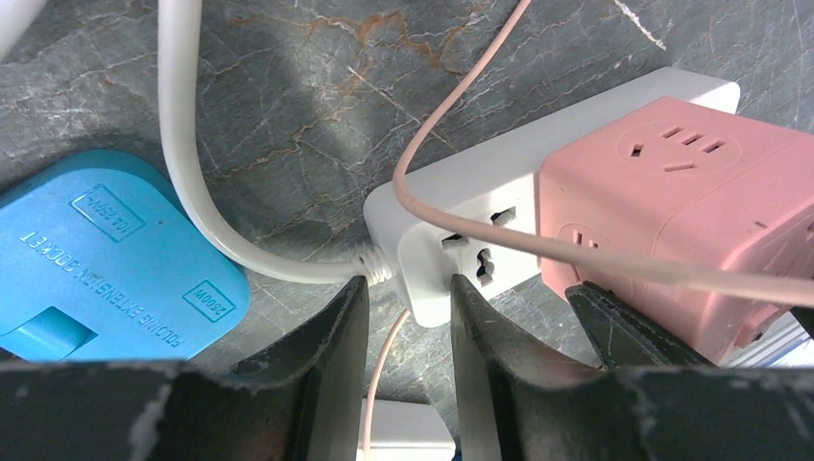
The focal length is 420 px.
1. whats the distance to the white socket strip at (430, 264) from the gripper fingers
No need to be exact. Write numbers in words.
fifteen millimetres
